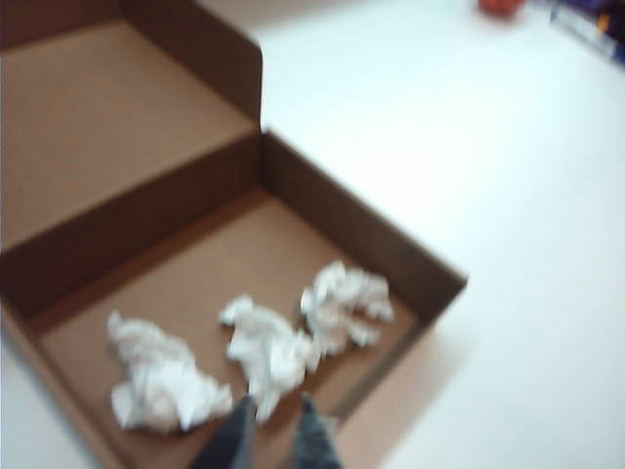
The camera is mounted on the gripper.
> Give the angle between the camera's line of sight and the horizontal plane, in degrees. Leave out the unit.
52
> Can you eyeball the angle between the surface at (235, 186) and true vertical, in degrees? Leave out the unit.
3
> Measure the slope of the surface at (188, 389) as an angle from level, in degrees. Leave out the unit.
22
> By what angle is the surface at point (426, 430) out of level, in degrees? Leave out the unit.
0
